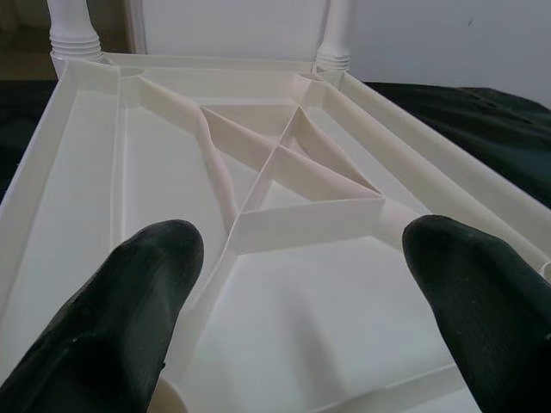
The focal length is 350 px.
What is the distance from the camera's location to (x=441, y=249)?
0.277 feet

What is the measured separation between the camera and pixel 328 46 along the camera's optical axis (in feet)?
1.53

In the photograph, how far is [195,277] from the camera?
10.0cm

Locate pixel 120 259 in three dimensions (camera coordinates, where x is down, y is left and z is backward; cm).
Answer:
(1.1, 3.2, -7.0)

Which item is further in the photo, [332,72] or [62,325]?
[332,72]

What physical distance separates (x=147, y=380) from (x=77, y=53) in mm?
371

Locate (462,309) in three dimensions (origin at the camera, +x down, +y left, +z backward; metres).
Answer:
(0.023, -0.042, -0.079)

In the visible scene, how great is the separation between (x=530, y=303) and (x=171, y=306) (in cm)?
7.3

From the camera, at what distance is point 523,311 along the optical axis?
2.42 inches

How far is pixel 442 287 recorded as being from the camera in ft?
0.28

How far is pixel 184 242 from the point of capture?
0.09 metres

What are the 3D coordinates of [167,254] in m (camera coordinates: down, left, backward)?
(0.011, 0.025, -0.079)

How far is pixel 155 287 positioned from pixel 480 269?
6.7cm

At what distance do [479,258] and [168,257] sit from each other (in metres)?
0.07

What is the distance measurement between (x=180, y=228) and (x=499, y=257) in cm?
7.4

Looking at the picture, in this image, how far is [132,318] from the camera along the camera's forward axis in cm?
6.2

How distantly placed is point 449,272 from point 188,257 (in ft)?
0.21

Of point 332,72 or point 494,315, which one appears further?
point 332,72

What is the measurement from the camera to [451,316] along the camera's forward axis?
83 millimetres

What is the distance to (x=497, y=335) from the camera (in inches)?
2.68
